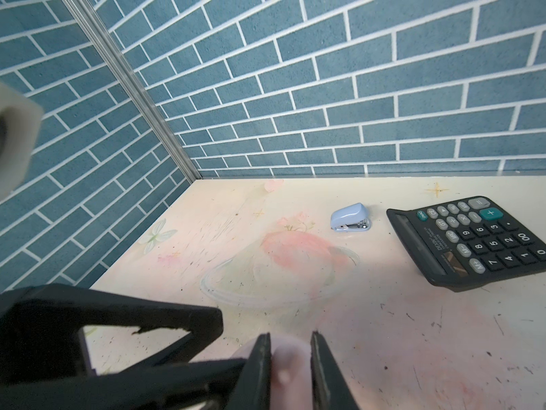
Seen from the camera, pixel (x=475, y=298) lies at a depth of 23.7 cm.
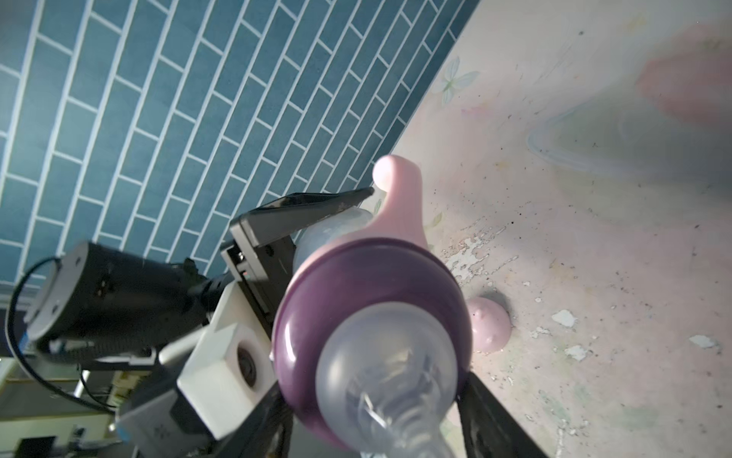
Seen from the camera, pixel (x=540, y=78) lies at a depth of 41.0 cm.
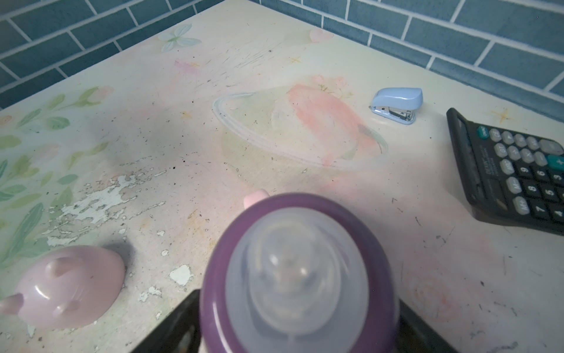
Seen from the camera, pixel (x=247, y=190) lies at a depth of 24.8 cm.
